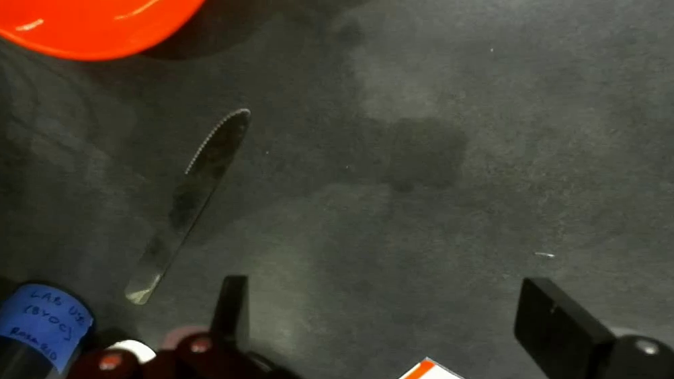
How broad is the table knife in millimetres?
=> approximately 19 mm
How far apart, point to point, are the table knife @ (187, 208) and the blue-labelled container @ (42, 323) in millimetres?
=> approximately 121 mm
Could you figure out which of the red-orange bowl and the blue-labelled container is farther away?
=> the blue-labelled container
